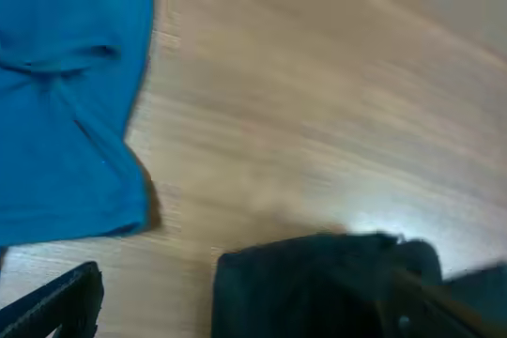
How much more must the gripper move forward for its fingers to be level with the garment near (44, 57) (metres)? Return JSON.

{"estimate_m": 0.182}

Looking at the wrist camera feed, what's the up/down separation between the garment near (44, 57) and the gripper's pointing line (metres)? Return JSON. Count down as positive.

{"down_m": -0.047}

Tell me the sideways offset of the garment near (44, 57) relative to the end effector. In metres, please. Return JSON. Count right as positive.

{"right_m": -0.156}

